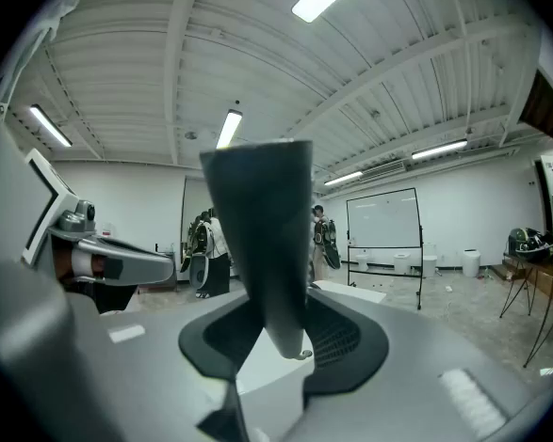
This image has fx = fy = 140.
**Question:** In this image, which is closer: pixel [267, 93] or pixel [169, 266]?
**Answer:** Pixel [169, 266]

**Question:** In this image, which is closer: pixel [179, 286] or pixel [191, 298]?
**Answer:** Pixel [191, 298]

**Question:** In this image, which is closer: pixel [191, 213] or pixel [302, 89]?
**Answer:** Pixel [302, 89]

